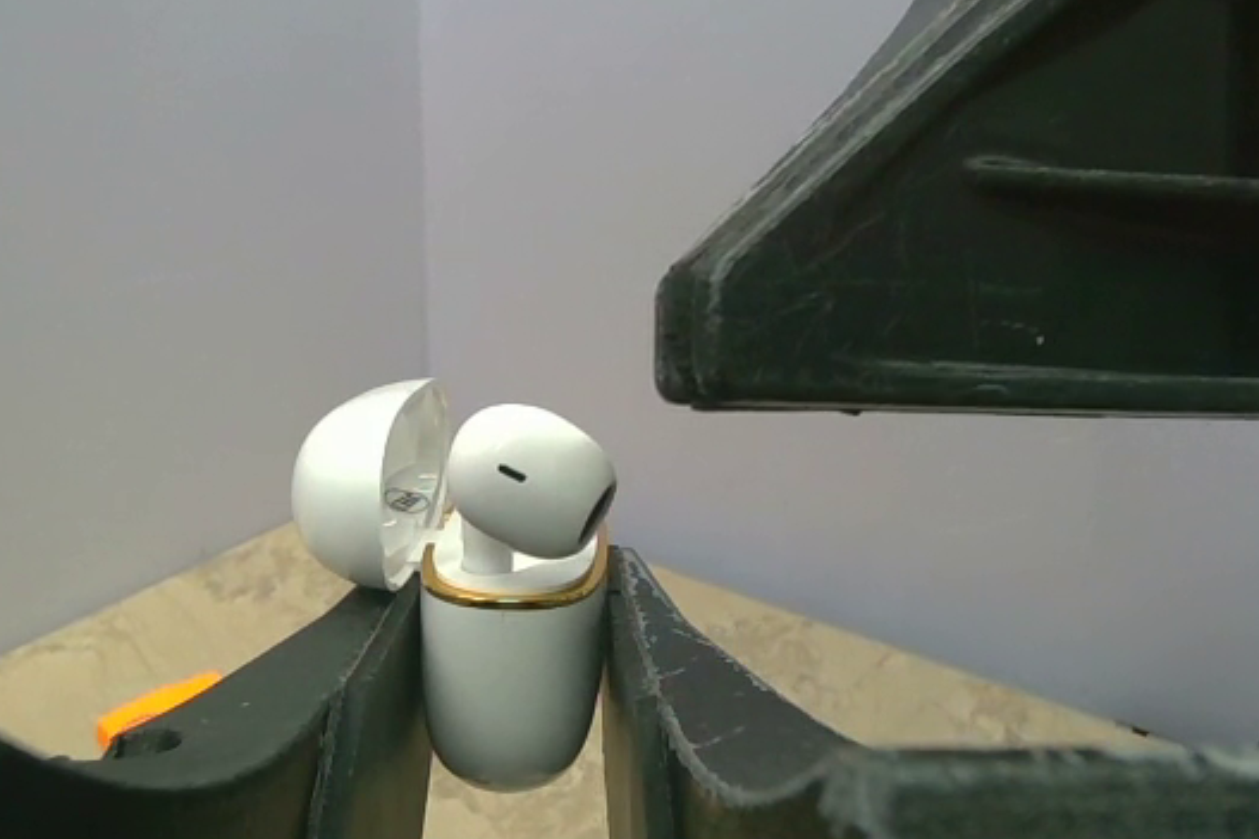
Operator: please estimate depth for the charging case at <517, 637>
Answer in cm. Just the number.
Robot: 10.5
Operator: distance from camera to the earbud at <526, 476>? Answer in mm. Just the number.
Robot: 96
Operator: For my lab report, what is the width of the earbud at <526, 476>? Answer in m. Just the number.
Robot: 0.018
